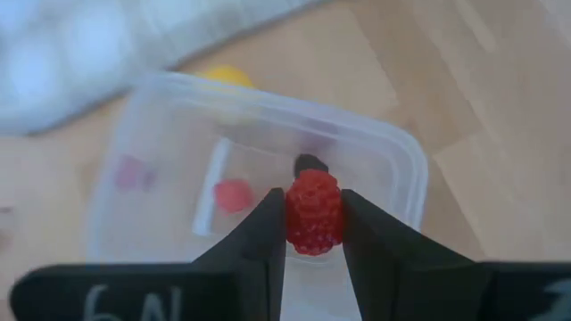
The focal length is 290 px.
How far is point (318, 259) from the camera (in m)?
0.228
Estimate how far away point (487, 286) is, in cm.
3.8
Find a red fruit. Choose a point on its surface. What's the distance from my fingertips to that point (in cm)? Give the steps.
Where the fingertips would meet: pixel (313, 209), depth ≈ 10.9 cm
Red fruit: pixel (314, 209), depth ≈ 9.5 cm
Forward = object depth - fingertip depth = 9.5 - 10.9 = -1.4 cm
Right of the fingertips ≈ -0.1 cm
Down from the fingertips ≈ -0.2 cm
Distance = √(forward² + right² + down²) = √((-1.4)² + (-0.1)² + (-0.2)²) = 1.4 cm
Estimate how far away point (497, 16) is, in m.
0.246
